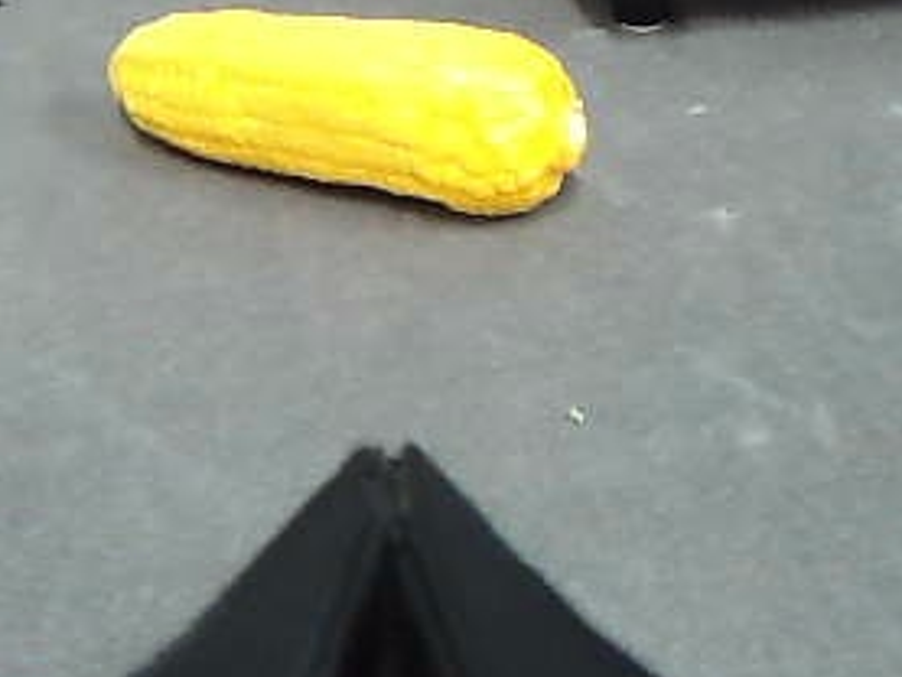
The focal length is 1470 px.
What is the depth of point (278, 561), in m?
0.106
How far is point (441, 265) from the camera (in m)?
0.355
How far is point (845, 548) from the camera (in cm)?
27.6
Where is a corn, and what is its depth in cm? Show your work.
Pixel: (460, 115)
Opposite edges: (330, 180), (364, 21)
Span in the image = √((364 - 330)² + (180 - 21)²) = 163 px
Real span ≈ 4.1 cm
Depth = focal length × real span / span in the image = 1470 × 4.1 / 163 = 37.0 cm
